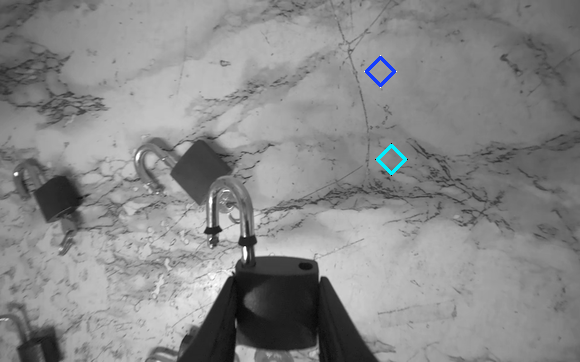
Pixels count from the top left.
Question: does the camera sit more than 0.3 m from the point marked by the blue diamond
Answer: no

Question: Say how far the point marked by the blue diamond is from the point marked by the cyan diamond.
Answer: The distance separating the point marked by the blue diamond and the point marked by the cyan diamond is roughly 0.064 m.

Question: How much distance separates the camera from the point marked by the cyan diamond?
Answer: The scene depth at the point marked by the cyan diamond is 0.157 m.

